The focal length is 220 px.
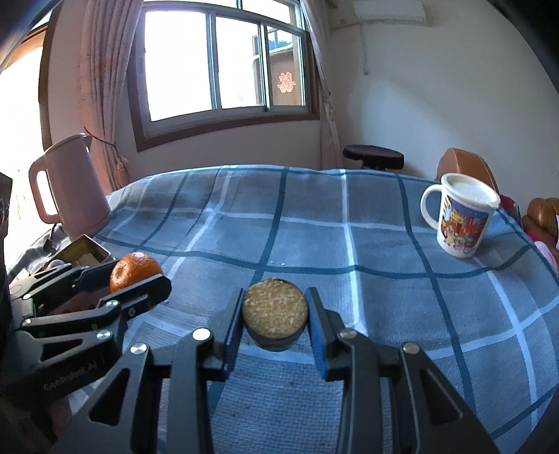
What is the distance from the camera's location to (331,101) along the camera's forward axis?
1990 mm

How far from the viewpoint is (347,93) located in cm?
192.1

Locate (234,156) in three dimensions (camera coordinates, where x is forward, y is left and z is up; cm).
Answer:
(146.9, 28.5, 60.6)

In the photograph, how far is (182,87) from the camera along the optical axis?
104.5 centimetres

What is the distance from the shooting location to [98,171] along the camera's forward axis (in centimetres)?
76.7

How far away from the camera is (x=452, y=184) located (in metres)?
0.21

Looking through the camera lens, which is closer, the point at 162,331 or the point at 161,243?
the point at 162,331

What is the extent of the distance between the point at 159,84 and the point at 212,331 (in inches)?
57.53

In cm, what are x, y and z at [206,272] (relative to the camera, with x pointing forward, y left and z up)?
(23.2, 7.6, -3.8)

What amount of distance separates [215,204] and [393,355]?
1.117ft

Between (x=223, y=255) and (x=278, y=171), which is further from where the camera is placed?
(x=278, y=171)

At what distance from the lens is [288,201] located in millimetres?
337

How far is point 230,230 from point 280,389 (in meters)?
0.22

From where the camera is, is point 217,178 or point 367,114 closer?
point 217,178

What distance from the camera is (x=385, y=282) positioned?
201 millimetres

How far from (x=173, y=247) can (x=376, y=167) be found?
1.91 meters

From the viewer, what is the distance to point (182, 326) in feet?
0.57

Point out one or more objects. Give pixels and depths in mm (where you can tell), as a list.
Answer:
- mandarin (134, 270): 121 mm
- pink kettle (70, 188)
